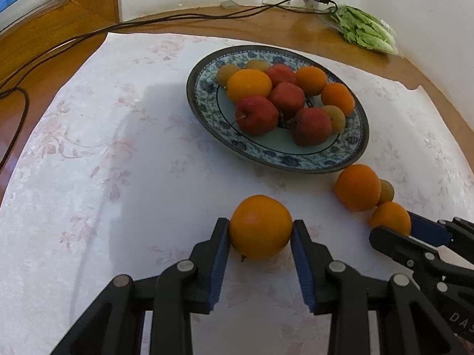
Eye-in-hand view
- the orange at <260, 231> width estimate (metres): 0.03
- the orange at <260, 231> distance from lens (metres): 0.10
- the blue-patterned plate at <352, 143> observed depth (metres): 0.18
- the orange at <260, 231>–the blue-patterned plate at <352, 143> distance (metres): 0.13
